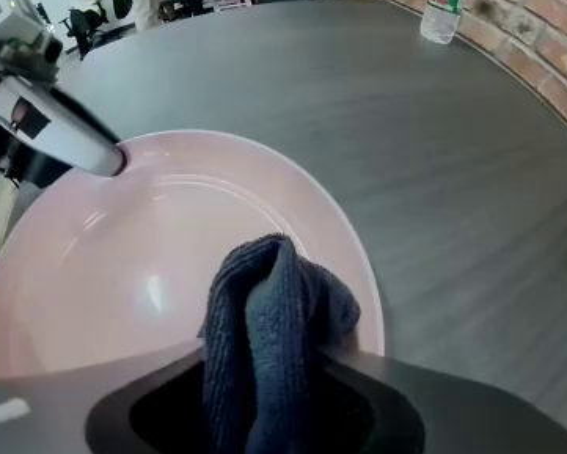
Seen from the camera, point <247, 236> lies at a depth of 15.1 cm.
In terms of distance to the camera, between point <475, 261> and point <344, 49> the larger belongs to point <344, 49>.
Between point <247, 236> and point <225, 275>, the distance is 6.9 cm.
